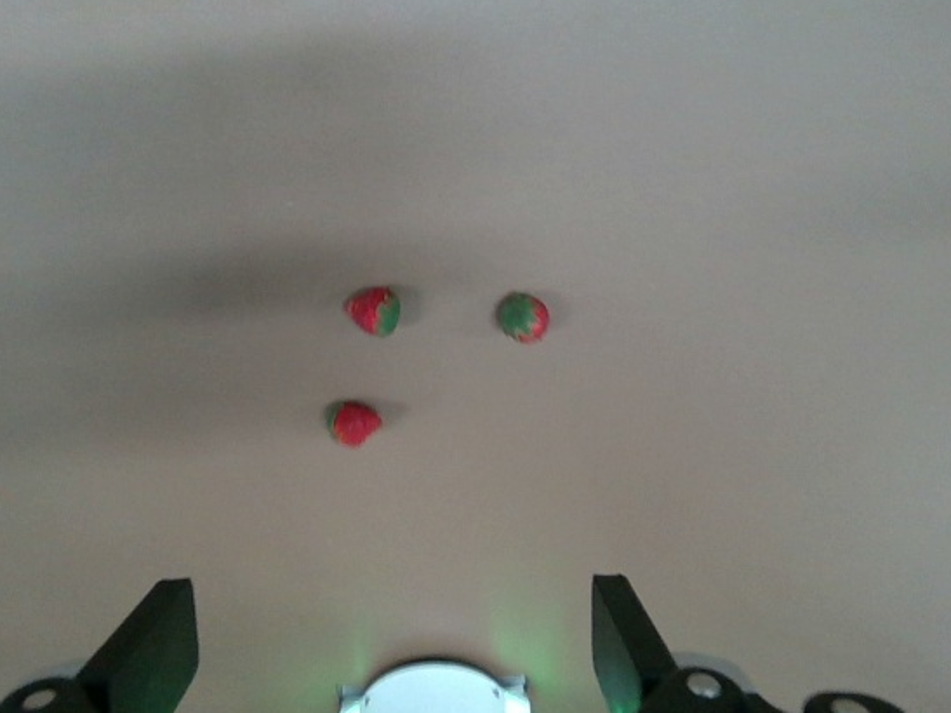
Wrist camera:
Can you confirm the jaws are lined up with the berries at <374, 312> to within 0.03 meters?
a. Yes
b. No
b
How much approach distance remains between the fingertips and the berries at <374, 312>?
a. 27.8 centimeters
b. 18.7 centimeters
a
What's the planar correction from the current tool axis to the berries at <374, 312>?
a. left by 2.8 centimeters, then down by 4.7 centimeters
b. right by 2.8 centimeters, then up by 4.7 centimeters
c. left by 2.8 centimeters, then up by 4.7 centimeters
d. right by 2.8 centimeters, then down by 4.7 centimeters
c
